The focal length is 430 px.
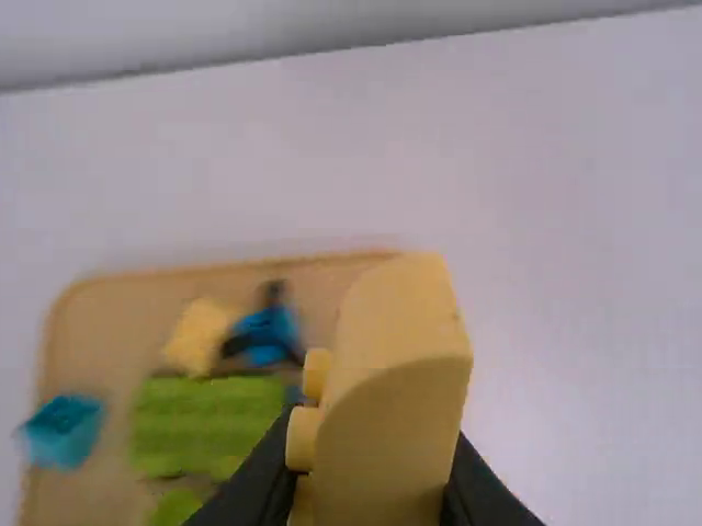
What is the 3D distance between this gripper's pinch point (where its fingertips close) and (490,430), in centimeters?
20.1

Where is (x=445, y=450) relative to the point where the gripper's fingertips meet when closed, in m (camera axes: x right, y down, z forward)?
(0.012, -0.008, -0.034)

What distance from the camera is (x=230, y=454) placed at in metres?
0.250

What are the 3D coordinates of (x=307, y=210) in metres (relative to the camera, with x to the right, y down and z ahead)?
(-0.039, -0.041, 0.315)

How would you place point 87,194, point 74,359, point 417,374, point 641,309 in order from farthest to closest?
1. point 87,194
2. point 74,359
3. point 641,309
4. point 417,374

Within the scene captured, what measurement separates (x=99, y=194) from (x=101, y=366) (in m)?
0.136

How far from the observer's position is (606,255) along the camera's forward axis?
0.286m

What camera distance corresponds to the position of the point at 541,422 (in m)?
0.264

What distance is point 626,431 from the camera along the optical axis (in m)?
0.258

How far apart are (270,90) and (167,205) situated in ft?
0.404

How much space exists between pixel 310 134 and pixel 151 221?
13.9 centimetres

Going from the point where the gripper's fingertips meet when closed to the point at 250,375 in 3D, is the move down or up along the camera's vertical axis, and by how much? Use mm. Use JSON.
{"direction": "down", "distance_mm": 33}

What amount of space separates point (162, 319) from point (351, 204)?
15.7cm

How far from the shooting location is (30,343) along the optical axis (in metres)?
0.311

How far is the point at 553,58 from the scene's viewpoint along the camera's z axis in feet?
1.076

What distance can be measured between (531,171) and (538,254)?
6.2 cm

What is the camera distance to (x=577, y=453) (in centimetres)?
25.8

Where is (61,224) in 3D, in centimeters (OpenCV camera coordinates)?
(-23.5, -3.4, 33.3)

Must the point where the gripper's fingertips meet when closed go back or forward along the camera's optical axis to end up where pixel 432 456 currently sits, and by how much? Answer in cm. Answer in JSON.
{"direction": "back", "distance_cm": 3.4}

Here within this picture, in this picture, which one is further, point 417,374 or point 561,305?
point 561,305

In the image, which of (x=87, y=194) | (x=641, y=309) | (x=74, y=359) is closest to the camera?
(x=641, y=309)

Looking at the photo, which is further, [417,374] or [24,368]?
[24,368]

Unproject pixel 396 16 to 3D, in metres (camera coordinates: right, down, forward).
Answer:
(0.030, -0.207, 0.351)

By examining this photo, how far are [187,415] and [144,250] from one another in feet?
0.433

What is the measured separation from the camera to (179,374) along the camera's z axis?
0.934ft

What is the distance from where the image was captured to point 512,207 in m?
0.300
